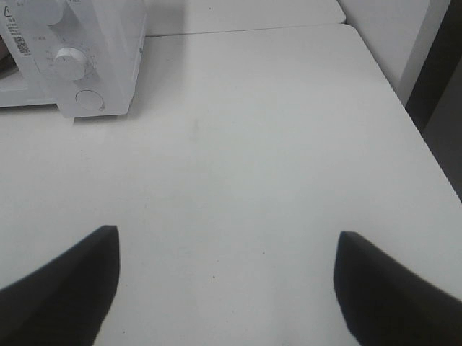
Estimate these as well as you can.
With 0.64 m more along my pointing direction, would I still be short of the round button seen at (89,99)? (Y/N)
N
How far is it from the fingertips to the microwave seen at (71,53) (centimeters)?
39.9 cm
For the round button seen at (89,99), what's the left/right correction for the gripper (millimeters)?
left 186 mm
